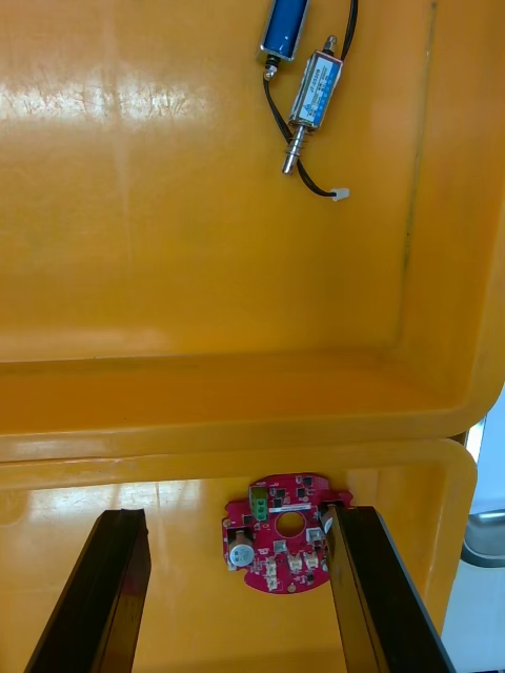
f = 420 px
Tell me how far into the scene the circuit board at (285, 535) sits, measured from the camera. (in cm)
Roughly 27.8 centimetres from the viewpoint.
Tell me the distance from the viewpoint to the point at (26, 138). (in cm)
Approximately 19.6 centimetres.
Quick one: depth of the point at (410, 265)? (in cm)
About 22.9 centimetres.
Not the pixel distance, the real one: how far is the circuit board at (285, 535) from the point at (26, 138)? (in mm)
The distance is about 279 millimetres.
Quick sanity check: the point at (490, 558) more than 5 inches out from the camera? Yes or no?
Yes.
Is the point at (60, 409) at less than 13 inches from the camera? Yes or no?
Yes.
